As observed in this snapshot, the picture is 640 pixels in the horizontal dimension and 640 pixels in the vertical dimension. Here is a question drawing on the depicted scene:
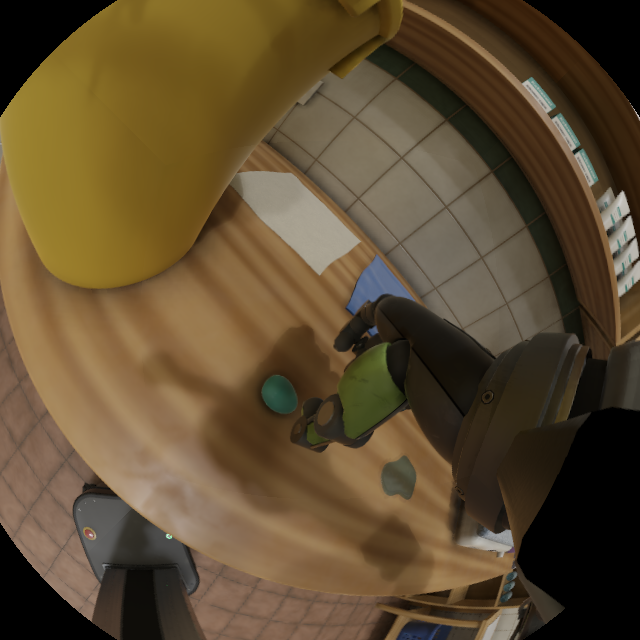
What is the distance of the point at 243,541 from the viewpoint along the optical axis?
0.360ft

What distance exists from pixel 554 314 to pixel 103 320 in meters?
0.873

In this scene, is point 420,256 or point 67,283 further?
point 420,256

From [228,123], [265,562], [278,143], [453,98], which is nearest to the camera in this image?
[228,123]

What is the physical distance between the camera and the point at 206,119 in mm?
67

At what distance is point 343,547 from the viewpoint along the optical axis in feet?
0.480

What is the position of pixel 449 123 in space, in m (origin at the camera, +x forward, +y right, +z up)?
(0.306, 0.281, 0.426)

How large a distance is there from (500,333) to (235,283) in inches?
26.53

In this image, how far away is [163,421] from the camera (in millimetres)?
127

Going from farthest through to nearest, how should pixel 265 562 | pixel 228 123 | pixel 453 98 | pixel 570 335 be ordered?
pixel 453 98, pixel 265 562, pixel 228 123, pixel 570 335

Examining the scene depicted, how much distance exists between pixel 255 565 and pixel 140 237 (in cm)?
26.0

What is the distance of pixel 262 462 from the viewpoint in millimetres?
158

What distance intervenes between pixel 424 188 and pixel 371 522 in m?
0.604

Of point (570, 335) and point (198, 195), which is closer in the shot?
point (570, 335)

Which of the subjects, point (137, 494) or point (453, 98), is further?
point (453, 98)

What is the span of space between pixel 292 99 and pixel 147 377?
0.217 m

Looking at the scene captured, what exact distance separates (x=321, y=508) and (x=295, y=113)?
0.754 m

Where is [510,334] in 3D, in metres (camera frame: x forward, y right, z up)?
(0.497, 0.549, -0.042)

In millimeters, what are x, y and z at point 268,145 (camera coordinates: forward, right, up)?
(486, -141, 476)

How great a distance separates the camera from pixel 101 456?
0.271 feet

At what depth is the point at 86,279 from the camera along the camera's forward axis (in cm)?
11.0

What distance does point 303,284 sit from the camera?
0.296 meters

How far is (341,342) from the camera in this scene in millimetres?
178
